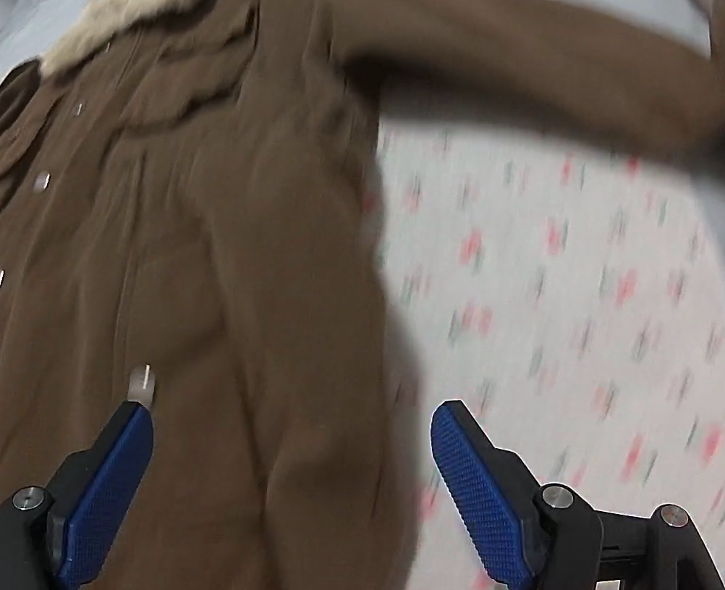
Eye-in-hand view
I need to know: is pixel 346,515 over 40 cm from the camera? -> No.
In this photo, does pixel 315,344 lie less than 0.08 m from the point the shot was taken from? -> No.
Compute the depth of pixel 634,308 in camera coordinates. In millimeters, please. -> It's roughly 199 mm from the lens.
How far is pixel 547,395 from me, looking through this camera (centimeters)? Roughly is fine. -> About 19 cm.
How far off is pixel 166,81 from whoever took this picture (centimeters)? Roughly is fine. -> 36 cm or so.
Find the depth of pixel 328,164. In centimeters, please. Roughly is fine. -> Roughly 24 cm.
